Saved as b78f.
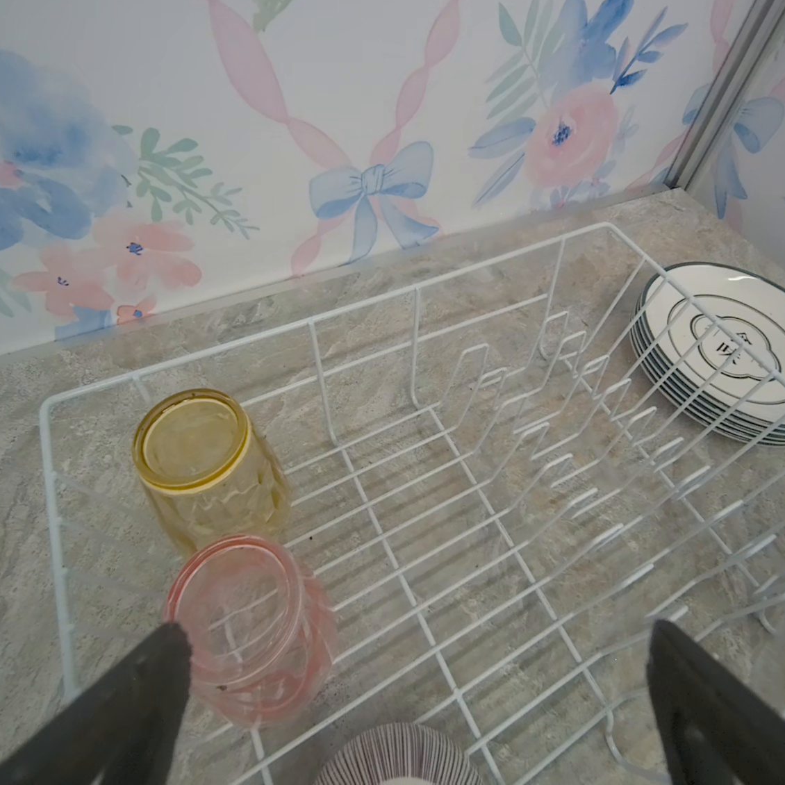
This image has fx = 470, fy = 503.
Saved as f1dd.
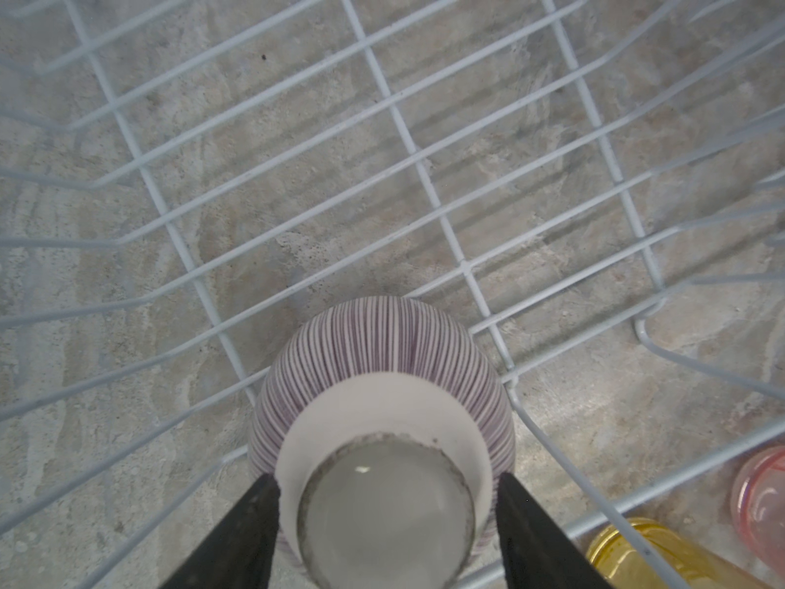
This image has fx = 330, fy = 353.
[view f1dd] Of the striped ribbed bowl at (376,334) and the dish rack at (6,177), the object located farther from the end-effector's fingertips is the dish rack.
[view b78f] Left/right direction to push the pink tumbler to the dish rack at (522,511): right.
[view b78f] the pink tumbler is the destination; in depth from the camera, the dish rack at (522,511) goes closer
